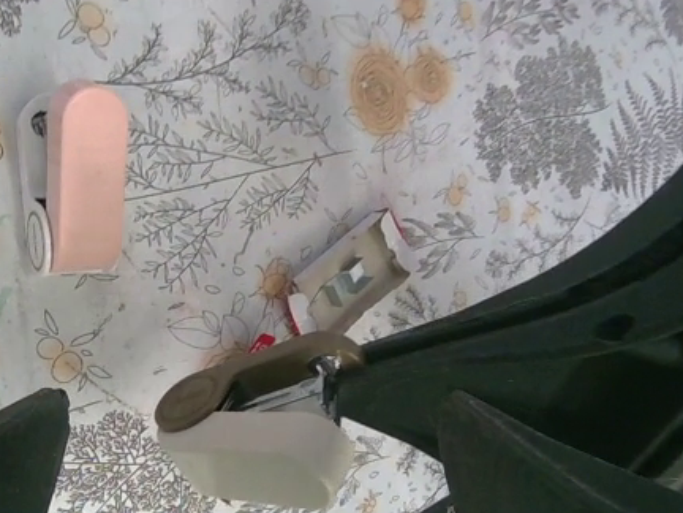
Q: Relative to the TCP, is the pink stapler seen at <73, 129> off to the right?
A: nope
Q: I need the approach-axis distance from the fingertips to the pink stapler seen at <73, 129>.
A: about 3.3 in
